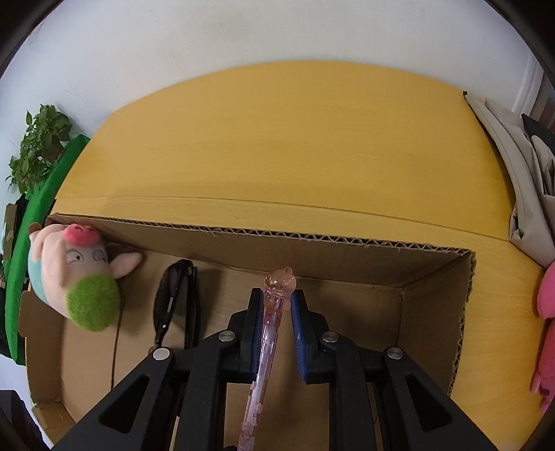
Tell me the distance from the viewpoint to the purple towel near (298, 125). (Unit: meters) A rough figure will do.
purple towel not found
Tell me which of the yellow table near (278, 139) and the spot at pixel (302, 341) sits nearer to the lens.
spot at pixel (302, 341)
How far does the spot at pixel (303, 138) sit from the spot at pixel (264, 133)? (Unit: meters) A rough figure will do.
0.05
